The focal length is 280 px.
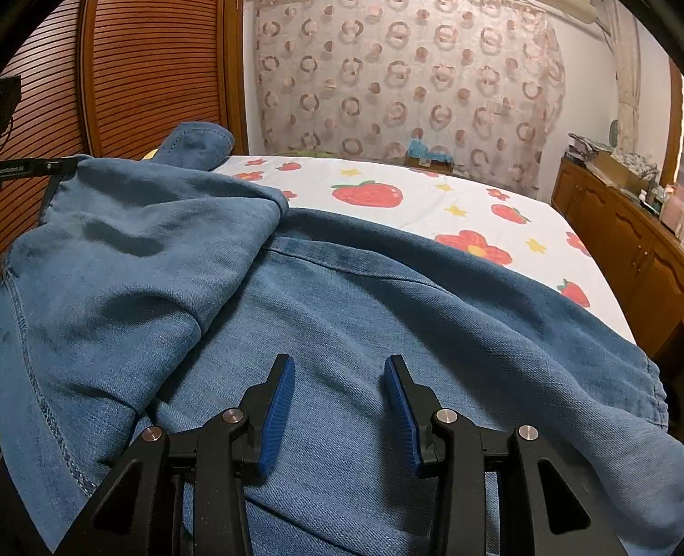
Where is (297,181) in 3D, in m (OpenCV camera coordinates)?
(-0.058, -0.127, 0.350)

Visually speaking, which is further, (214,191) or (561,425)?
(214,191)

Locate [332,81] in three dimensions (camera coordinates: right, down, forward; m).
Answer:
(-0.058, -1.392, 1.644)

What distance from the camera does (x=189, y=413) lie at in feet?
0.349

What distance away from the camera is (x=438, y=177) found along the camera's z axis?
376mm

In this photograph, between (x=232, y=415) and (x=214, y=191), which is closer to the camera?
(x=232, y=415)

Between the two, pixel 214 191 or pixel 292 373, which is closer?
pixel 292 373

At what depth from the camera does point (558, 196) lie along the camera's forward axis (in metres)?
1.501

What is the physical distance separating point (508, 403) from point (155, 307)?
0.592 feet

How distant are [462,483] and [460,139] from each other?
6.673 ft

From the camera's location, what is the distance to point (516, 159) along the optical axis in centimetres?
154.3

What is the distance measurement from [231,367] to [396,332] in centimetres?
8.9

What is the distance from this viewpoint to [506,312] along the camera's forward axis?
6.36 inches

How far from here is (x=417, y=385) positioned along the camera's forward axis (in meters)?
0.094

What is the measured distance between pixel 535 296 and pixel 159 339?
222 millimetres

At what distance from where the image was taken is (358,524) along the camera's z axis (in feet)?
0.223

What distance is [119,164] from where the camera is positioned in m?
0.205

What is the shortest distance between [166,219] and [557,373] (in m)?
0.256

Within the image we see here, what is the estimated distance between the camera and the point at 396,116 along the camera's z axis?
1.694 metres

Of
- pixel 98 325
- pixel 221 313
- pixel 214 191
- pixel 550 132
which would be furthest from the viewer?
pixel 550 132

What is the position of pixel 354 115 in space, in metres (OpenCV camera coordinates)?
(0.089, -1.155, 1.761)

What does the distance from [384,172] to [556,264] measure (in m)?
0.257

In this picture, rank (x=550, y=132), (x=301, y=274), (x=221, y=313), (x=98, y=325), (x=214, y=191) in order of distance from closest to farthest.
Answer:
(x=98, y=325), (x=221, y=313), (x=301, y=274), (x=214, y=191), (x=550, y=132)
